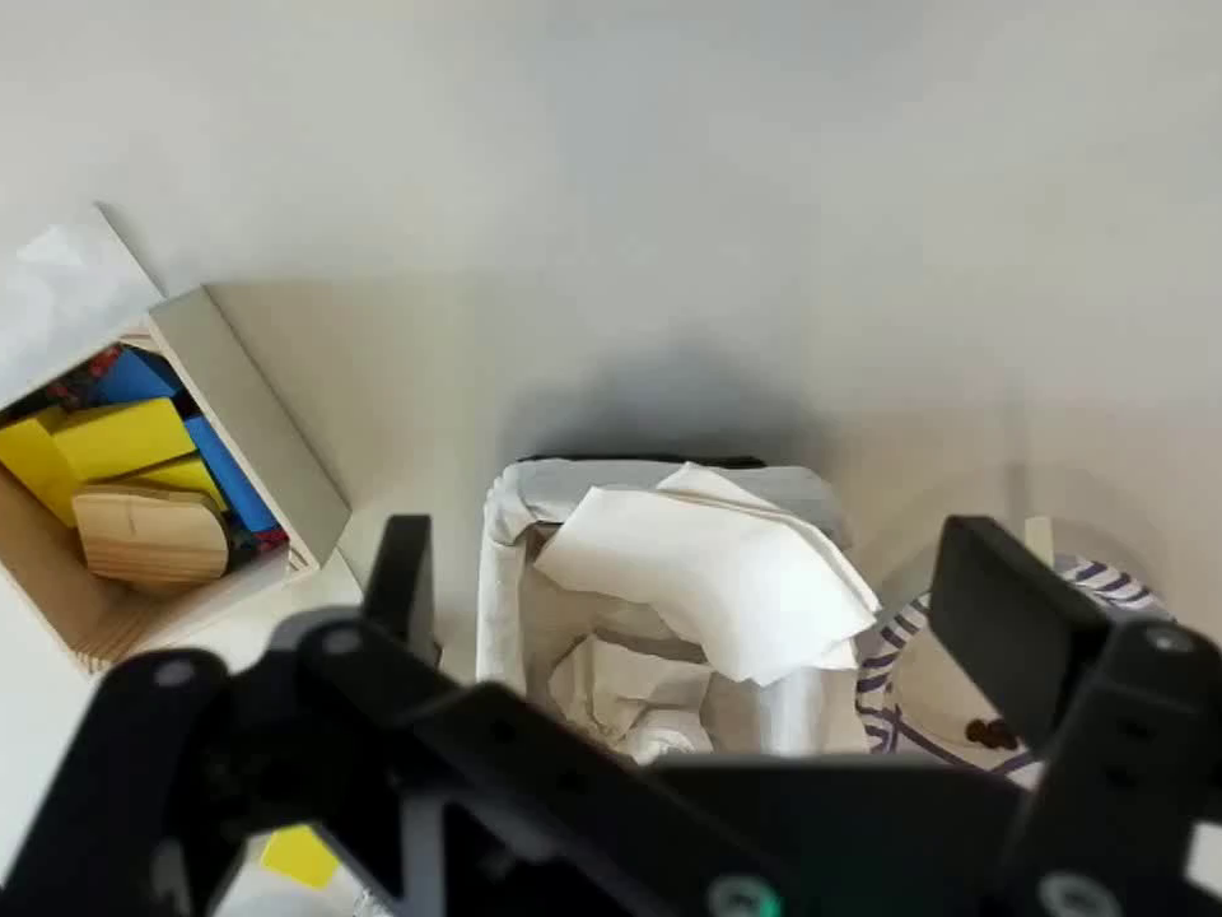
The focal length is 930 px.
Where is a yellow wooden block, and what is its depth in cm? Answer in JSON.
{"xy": [119, 437], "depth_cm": 42.9}
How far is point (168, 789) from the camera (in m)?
0.09
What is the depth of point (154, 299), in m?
0.43
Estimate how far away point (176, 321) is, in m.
0.39
